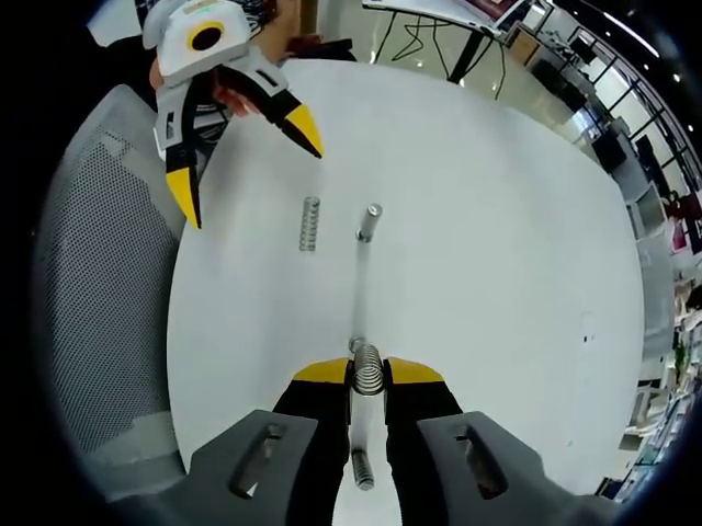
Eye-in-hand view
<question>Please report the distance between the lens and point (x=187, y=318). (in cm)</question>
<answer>About 18.1 centimeters</answer>
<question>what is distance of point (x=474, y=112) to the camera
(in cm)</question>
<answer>About 31.6 centimeters</answer>
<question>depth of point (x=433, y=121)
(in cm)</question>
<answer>About 29.0 centimeters</answer>
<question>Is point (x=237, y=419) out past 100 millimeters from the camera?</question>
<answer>Yes</answer>
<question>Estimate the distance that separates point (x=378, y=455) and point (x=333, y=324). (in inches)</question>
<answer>About 5.6 inches</answer>
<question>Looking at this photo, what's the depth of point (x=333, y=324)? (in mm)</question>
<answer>About 198 millimeters</answer>
